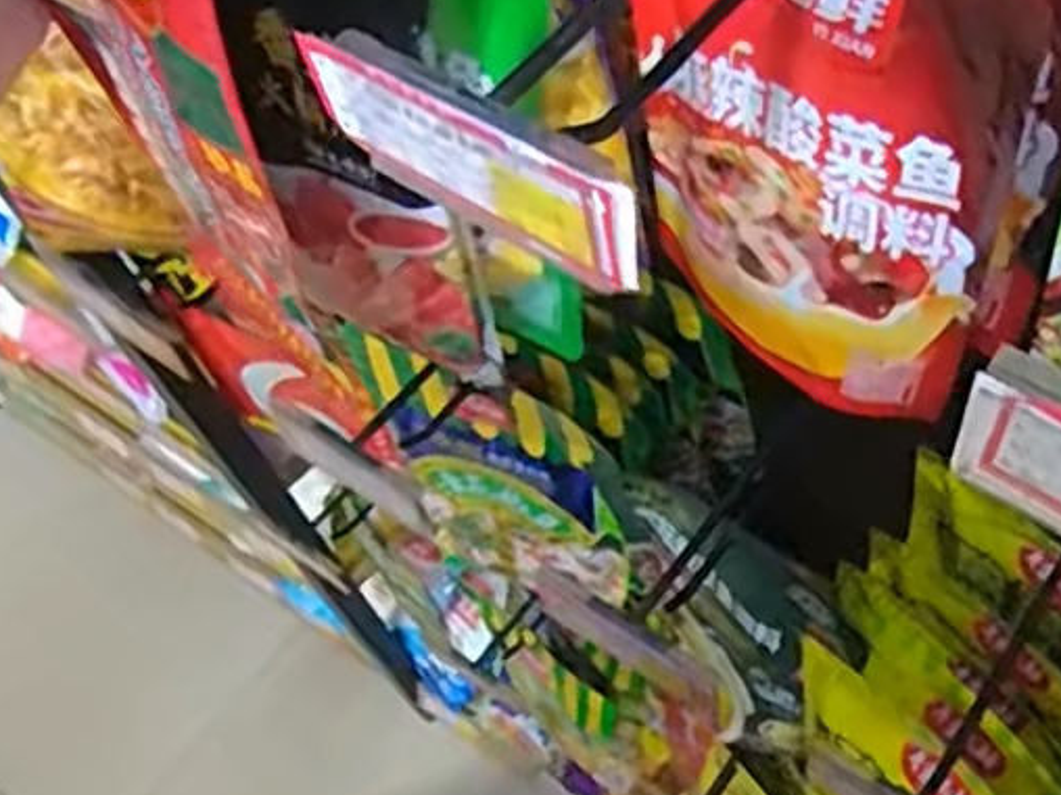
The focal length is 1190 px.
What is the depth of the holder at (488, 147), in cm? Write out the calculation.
Endpoints: (299, 56), (639, 246)
Physical size: about 9.7 cm
Size in the image = sqrt((639 - 299)^2 + (246 - 56)^2) = 389 px
Depth = focal length * physical size / size in the image = 1190 * 9.7 / 389 = 29.7 cm
